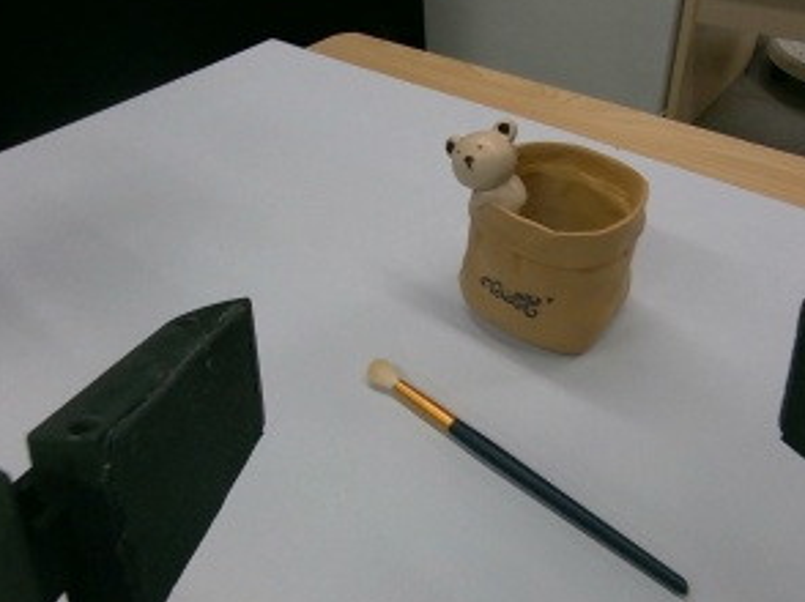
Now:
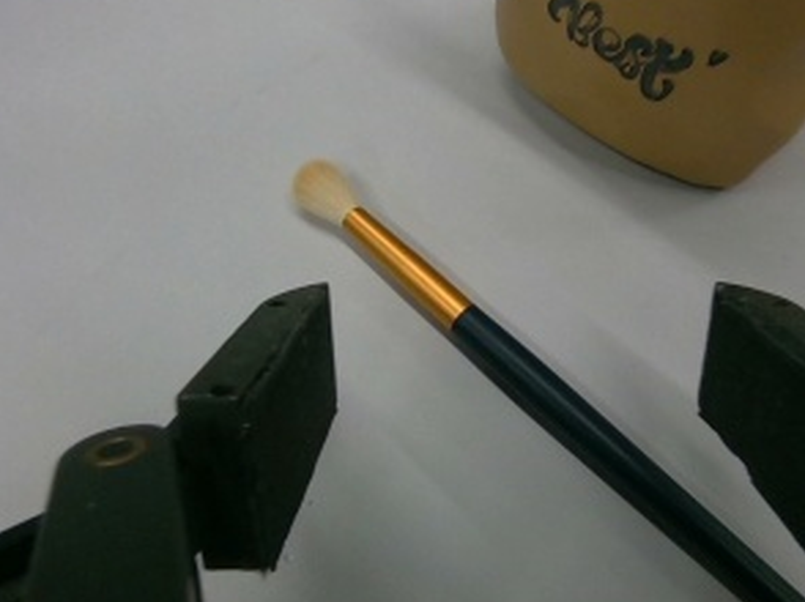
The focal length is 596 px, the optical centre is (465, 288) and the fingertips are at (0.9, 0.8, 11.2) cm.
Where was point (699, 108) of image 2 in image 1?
[551, 320]
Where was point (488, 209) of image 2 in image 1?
[464, 375]
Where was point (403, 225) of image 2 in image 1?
[423, 387]
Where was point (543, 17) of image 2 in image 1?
[479, 286]
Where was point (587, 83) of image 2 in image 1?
[503, 312]
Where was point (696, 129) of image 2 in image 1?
[554, 329]
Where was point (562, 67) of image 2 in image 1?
[491, 306]
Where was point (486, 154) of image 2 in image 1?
[461, 349]
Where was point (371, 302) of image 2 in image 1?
[407, 424]
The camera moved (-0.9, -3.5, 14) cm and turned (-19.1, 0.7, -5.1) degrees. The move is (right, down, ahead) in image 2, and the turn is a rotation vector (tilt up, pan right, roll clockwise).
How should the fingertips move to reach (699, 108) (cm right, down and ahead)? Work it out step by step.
In image 1: (551, 320)
Lens distortion: small
Corrected for the turn = (551, 320) rotated by (19.1, -0.7, 5.1) degrees = (552, 125)
Parallax in x = 552 − 699 = -147 px
Pixels from centre = 552 − 465 = 87 px
Depth = (focal length × move right − pixels from centre × move ahead) / parallax = (596 × (-0.9) − 87 × 14) / (-147) = (-536.4 − 1218) / (-147) = -1754.4 / (-147) = 11.9 cm
Right of the camera = (x − centre x) × depth / focal length = (699 − 465) × 11.9 / 596 = 4.7 cm
Down from the camera = (y − centre y) × depth / focal length = (108 − 288) × 11.9 / 596 = -3.6 cm
Offset = (right, down, depth) − fingertips = (4.7, -3.6, 11.9) − (0.9, 0.8, 11.2) = (3.8, -4.4, 0.7) cm
Between the fingers? no
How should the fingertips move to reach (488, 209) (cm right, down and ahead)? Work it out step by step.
In image 1: (464, 375)
Lens distortion: small
Corrected for the turn = (464, 375) rotated by (19.1, -0.7, 5.1) degrees = (458, 174)
Parallax in y = 174 − 209 = -35 px
Pixels from centre = 174 − 288 = -114 px
Depth = (focal length × move down − pixels from centre × move ahead) / parallax = (596 × (-3.5) − (-114) × 14) / (-35) = (-2086 − (-1596)) / (-35) = -490 / (-35) = 14.0 cm
Right of the camera = (x − centre x) × depth / focal length = (488 − 465) × 14.0 / 596 = 0.5 cm
Down from the camera = (y − centre y) × depth / focal length = (209 − 288) × 14.0 / 596 = -1.9 cm
Offset = (right, down, depth) − fingertips = (0.5, -1.9, 14.0) − (0.9, 0.8, 11.2) = (-0.4, -2.7, 2.8) cm
Between the fingers? no
